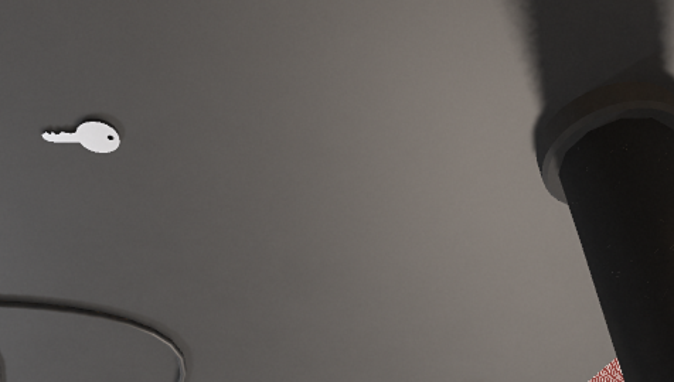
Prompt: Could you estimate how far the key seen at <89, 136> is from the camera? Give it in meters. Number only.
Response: 0.401

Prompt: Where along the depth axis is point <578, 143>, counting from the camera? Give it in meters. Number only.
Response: 0.389

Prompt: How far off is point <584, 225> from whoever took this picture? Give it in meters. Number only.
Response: 0.365

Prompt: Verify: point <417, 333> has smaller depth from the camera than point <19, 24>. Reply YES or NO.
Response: NO

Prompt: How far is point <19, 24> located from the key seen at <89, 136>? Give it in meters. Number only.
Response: 0.074

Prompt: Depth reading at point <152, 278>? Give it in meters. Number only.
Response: 0.507

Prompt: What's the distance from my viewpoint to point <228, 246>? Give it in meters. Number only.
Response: 0.483

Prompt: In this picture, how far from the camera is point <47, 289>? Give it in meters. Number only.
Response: 0.514

